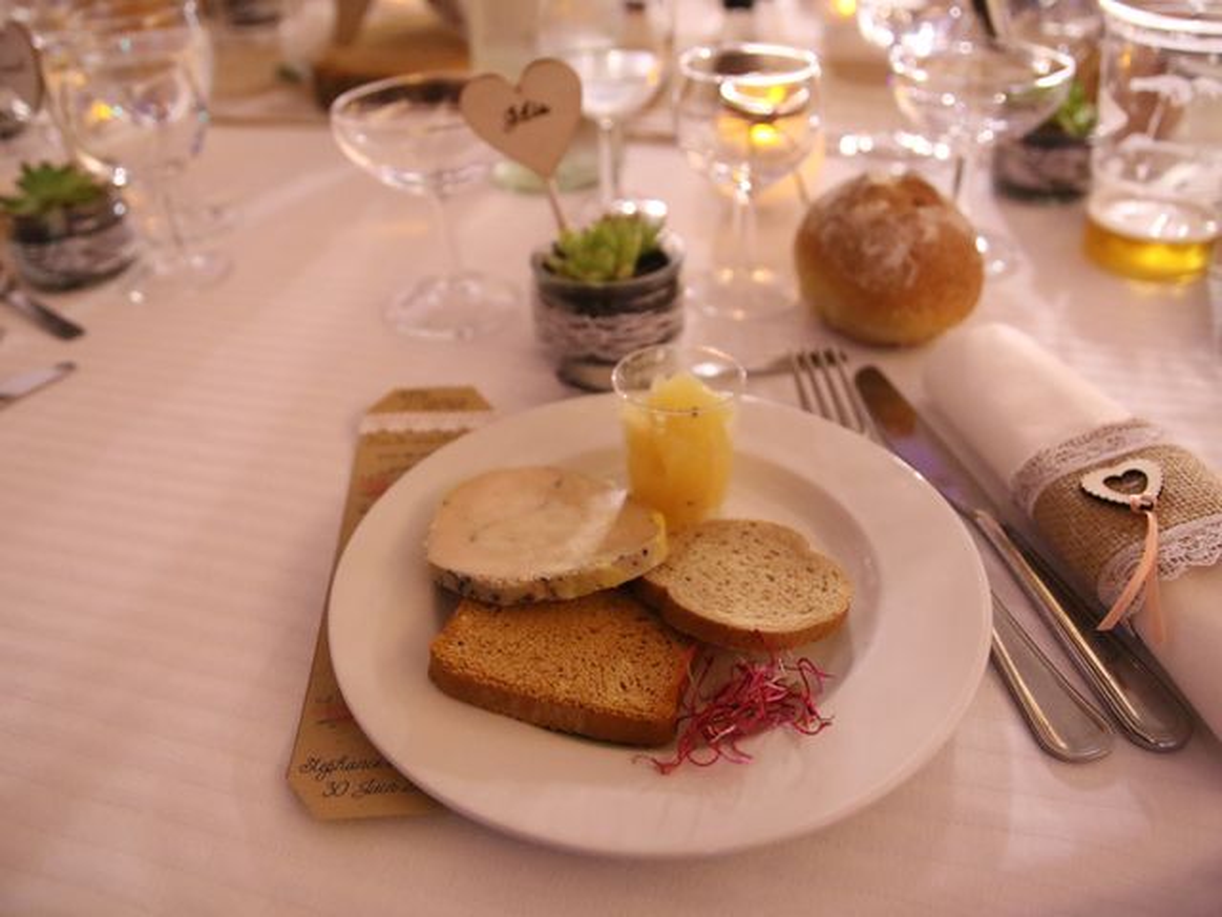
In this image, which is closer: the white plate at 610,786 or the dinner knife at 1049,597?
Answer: Going with the white plate.
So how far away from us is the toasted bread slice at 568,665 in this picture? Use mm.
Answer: That's 524 mm.
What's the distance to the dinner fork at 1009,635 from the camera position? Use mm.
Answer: Looks like 546 mm.
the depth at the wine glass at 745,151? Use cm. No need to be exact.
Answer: Close to 77 cm.
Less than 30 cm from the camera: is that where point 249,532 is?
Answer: Nope
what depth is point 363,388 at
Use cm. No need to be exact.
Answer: About 75 cm.
